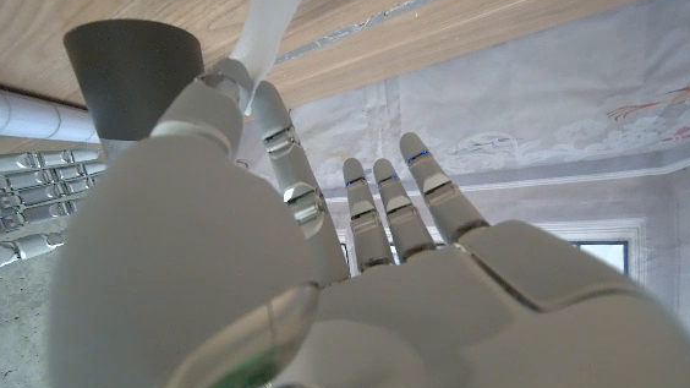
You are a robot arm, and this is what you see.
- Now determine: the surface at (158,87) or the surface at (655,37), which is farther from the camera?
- the surface at (655,37)
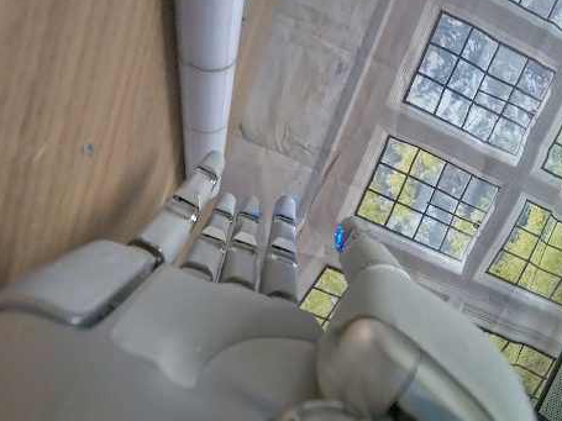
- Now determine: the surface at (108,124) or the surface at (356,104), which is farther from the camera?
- the surface at (356,104)
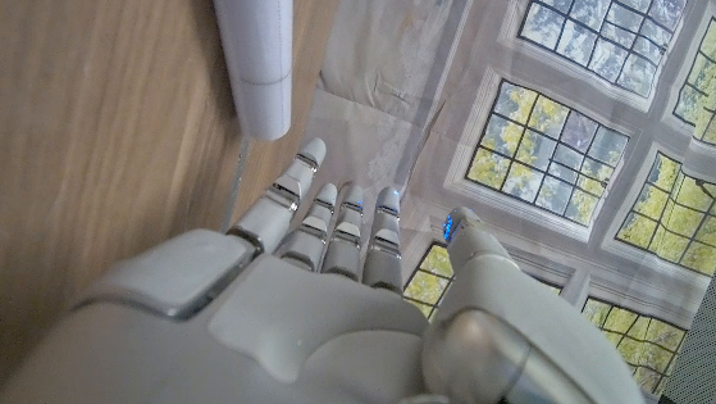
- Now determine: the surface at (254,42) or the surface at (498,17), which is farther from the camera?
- the surface at (498,17)
